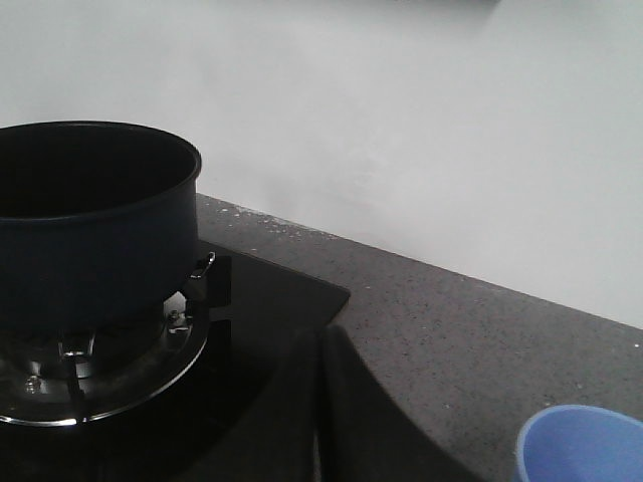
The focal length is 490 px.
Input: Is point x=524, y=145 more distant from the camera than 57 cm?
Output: No
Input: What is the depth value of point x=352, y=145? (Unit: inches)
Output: ~21 in
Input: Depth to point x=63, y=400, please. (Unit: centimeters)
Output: ~32 cm
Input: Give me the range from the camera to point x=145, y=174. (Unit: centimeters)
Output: ~39 cm
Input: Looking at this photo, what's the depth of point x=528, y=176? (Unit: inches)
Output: ~18 in
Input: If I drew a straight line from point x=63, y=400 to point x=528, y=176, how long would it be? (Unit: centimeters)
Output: ~41 cm
